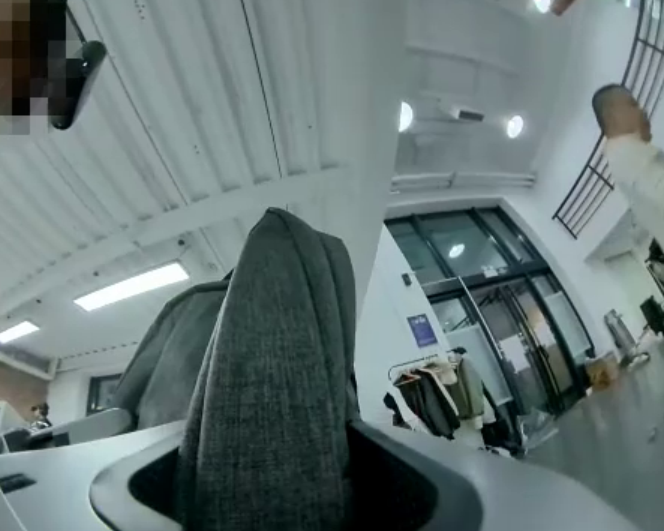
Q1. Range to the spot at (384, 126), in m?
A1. It's about 1.603 m away.

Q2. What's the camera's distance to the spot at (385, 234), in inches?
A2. The spot at (385, 234) sits about 182.9 in away.

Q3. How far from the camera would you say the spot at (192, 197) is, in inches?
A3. The camera is 61.2 in from the spot at (192, 197).

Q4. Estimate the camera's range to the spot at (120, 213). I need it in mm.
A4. Approximately 1358 mm.

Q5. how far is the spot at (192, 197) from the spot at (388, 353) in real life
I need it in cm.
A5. It's about 295.0 cm.

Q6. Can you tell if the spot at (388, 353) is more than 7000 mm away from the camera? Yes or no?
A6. no

